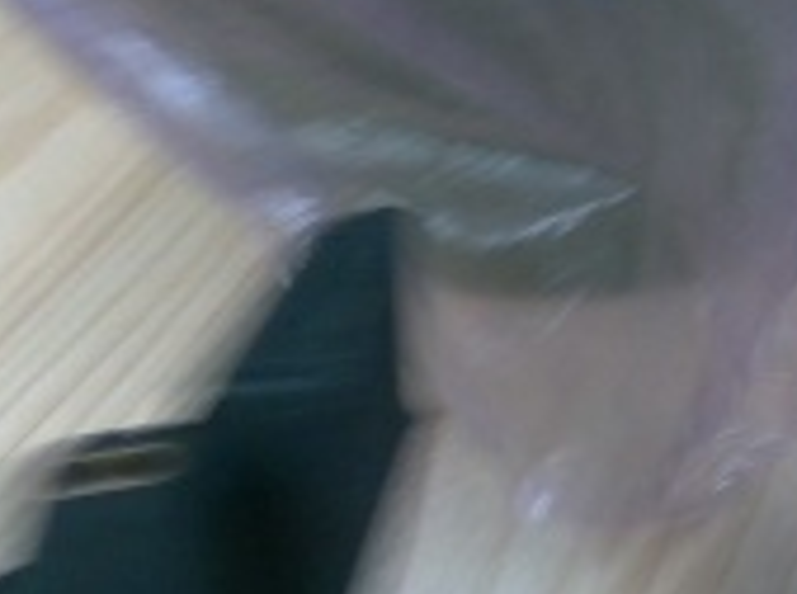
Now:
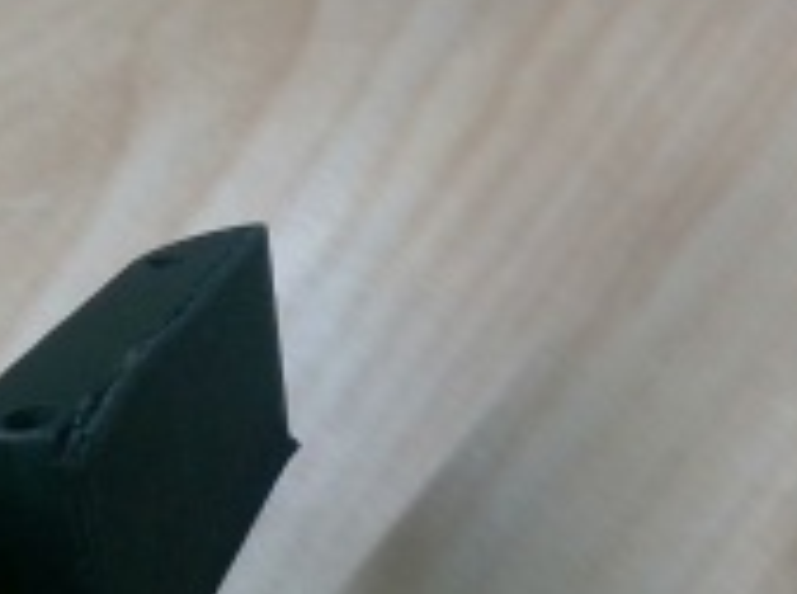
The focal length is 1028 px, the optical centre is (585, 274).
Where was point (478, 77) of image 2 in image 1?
out of view
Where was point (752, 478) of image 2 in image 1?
out of view
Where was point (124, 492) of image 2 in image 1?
on the gripper
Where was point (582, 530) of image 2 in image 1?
out of view
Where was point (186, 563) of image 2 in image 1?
on the gripper
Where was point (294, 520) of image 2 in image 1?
out of view
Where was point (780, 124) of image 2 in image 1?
out of view
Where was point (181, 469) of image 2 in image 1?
on the gripper
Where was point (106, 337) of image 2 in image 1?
on the gripper
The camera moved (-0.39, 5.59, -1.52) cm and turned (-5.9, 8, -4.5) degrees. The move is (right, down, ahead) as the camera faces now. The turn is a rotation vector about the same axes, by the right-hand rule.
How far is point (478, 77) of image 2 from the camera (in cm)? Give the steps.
Same point in image 1: out of view, so can't triangulate
Depth: about 14.8 cm
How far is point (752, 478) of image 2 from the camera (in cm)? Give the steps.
Same point in image 1: out of view, so can't triangulate
Depth: about 12.0 cm
